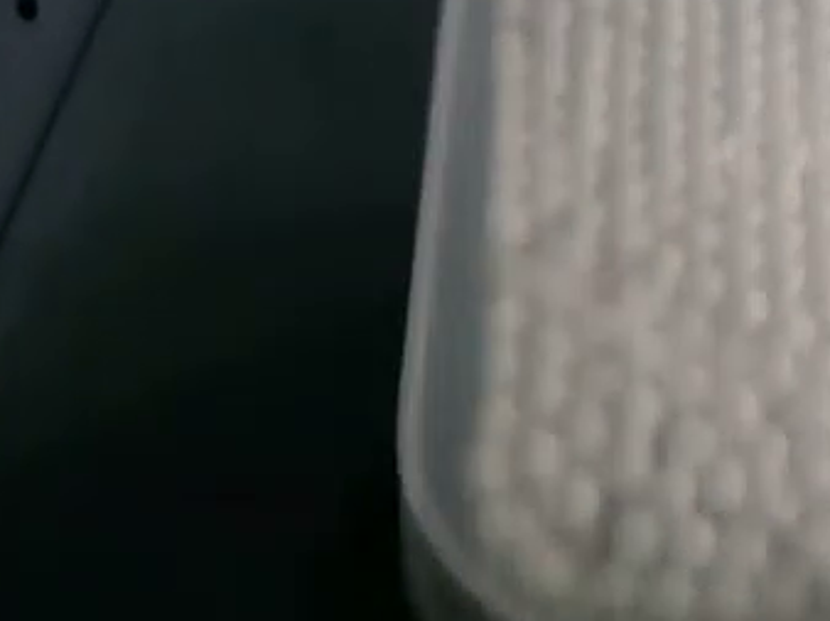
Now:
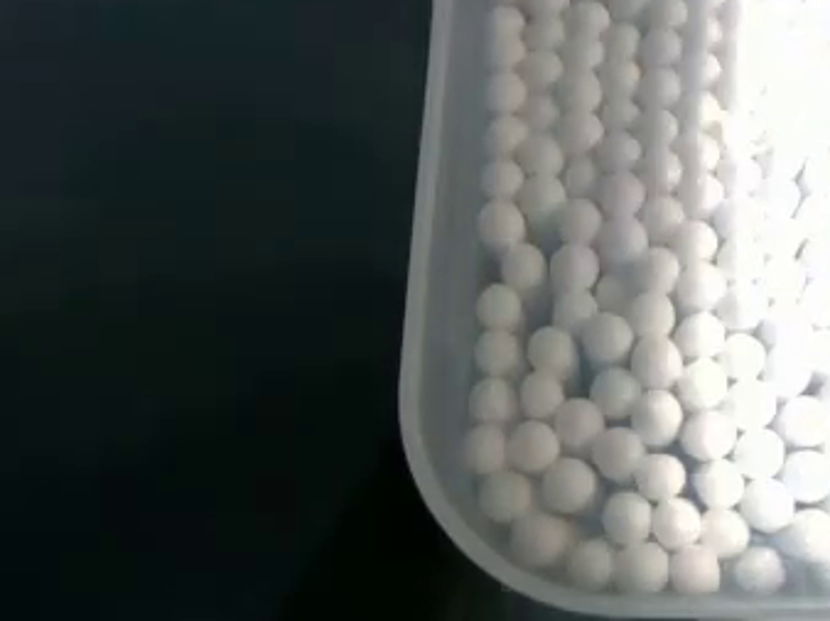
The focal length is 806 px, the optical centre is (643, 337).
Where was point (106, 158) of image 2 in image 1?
[236, 250]
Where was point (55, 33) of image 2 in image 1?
[181, 98]
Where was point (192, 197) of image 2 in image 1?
[332, 300]
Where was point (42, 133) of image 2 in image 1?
[166, 221]
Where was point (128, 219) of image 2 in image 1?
[260, 327]
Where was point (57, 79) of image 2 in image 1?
[183, 154]
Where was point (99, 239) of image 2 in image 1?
[227, 352]
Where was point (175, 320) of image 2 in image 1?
[312, 458]
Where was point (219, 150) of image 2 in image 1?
[363, 242]
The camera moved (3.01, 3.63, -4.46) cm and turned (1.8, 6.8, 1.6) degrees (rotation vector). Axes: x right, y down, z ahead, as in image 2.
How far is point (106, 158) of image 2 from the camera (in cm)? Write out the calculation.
In image 1: (236, 250)
Lens distortion: small
Without the rotation = (236, 250) rotated by (-1.8, -6.8, -1.6) degrees = (107, 284)
Parallax in y = 284 - 158 = 126 px
Pixels from centre = 284 - 337 = -53 px
Depth = (focal length · move down - pixels from centre · move ahead) / parallax = (806 · 3.63 - (-53) · (-4.46)) / 126 = (2925.78 - 236.38) / 126 = 2689.4 / 126 = 21.3 cm
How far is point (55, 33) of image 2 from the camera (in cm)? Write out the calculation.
In image 1: (181, 98)
Lens distortion: small
Without the rotation = (181, 98) rotated by (-1.8, -6.8, -1.6) degrees = (42, 122)
Parallax in y = 122 - 33 = 89 px
Pixels from centre = 122 - 337 = -215 px
Depth = (focal length · move down - pixels from centre · move ahead) / parallax = (806 · 3.63 - (-215) · (-4.46)) / 89 = (2925.78 - 958.9) / 89 = 1966.88 / 89 = 22.1 cm
